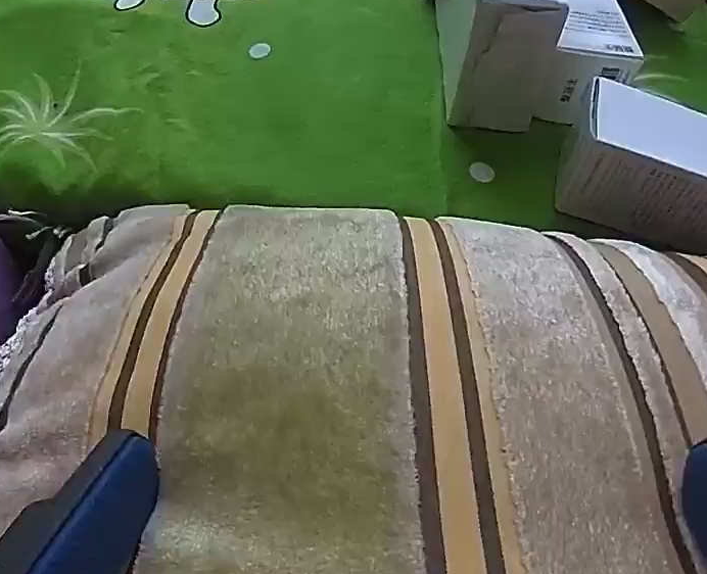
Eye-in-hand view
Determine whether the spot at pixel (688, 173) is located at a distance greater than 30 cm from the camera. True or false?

False.

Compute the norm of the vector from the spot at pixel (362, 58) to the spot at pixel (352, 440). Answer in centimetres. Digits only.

20.1

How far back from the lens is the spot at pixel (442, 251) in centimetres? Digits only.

15.2

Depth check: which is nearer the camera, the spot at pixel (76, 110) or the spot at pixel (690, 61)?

spot at pixel (76, 110)

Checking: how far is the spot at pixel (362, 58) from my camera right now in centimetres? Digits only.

26.7

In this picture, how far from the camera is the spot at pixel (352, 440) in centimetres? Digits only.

11.2

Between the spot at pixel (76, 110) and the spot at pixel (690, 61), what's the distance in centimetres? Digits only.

30.6

